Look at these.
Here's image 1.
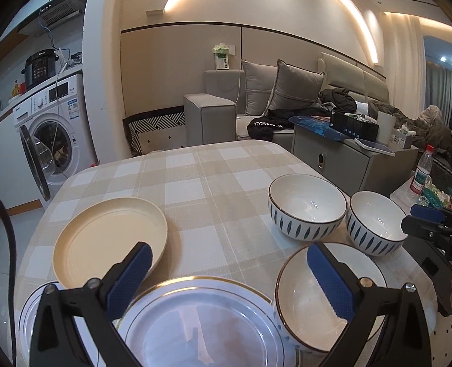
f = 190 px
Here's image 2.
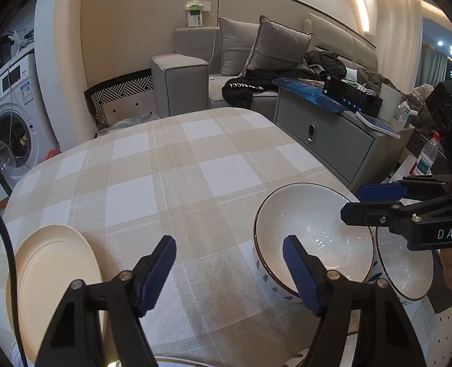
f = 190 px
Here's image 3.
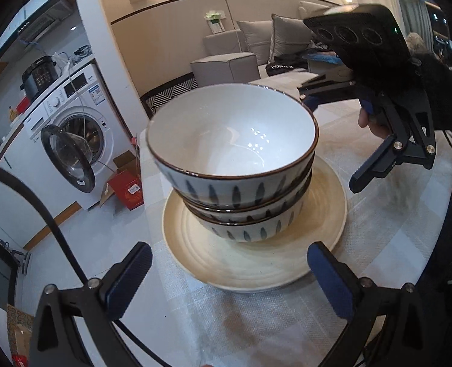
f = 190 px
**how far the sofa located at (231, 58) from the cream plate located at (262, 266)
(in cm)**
102.8 cm

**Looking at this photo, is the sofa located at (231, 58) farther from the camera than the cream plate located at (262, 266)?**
Yep

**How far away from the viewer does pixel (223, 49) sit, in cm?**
131.1 cm

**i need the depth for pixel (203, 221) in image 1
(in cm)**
28.9 cm

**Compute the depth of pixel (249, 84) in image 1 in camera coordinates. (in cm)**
127.9 cm

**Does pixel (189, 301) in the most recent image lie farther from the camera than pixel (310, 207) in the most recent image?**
Nope

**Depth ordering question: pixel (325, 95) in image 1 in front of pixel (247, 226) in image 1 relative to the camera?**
Nope

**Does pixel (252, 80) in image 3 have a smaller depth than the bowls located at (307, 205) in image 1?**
Nope

